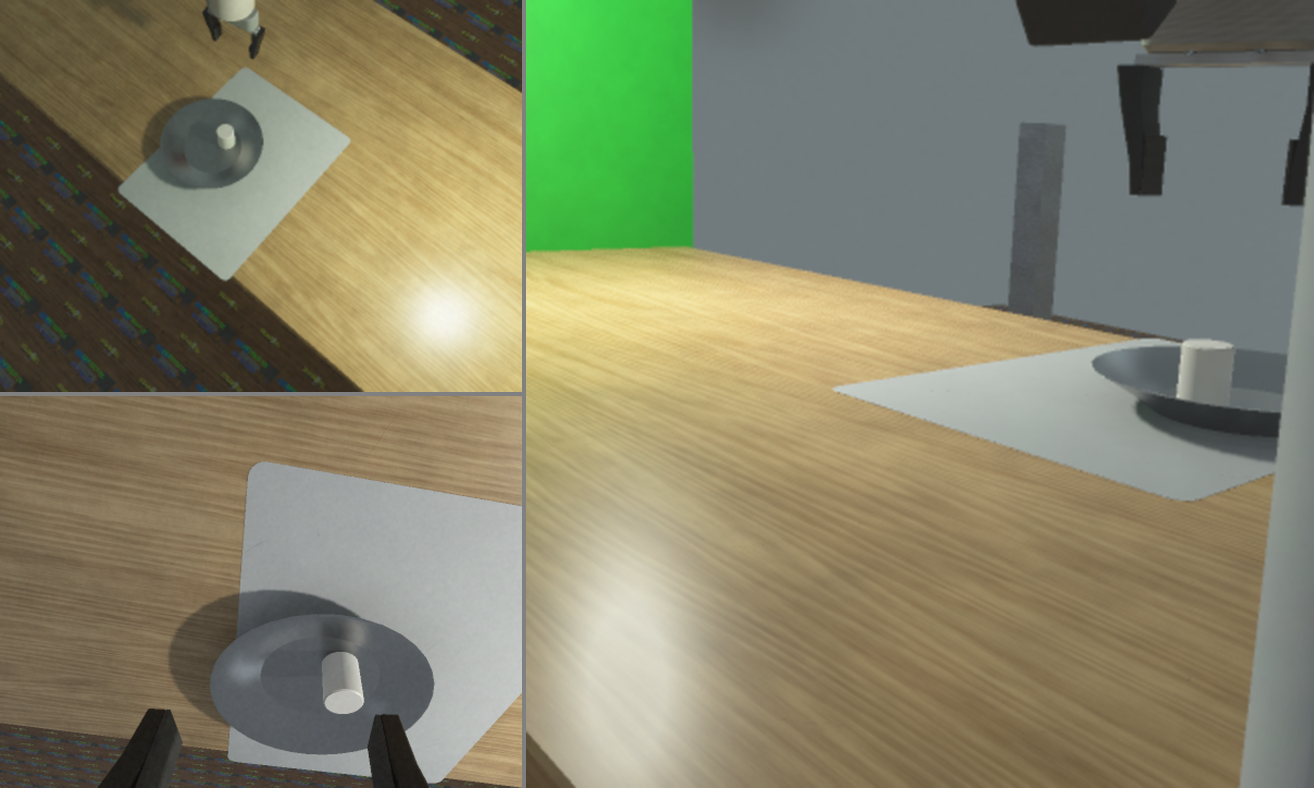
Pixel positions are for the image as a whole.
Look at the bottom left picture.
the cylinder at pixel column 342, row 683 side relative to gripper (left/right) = right
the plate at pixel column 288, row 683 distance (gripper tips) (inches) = 7.6
